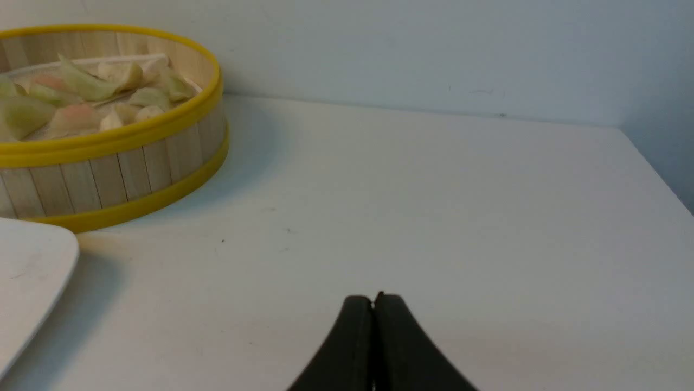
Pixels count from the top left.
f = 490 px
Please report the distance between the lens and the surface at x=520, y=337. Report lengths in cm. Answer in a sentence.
I'd say 30.5 centimeters.
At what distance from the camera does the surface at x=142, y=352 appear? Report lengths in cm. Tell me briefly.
Maybe 28.1 centimeters.
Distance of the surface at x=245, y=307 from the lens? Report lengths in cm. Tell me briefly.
31.3 centimeters or so.
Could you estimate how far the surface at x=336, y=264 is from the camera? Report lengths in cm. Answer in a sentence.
I'd estimate 35.1 centimeters.
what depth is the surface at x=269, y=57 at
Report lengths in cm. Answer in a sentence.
It's about 54.1 centimeters away.
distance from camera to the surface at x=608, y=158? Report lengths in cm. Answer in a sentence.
It's about 50.2 centimeters away.
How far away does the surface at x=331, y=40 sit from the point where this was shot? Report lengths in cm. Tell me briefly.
Roughly 52.6 centimeters from the viewpoint.
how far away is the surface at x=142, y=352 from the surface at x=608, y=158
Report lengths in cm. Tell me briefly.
45.6 centimeters
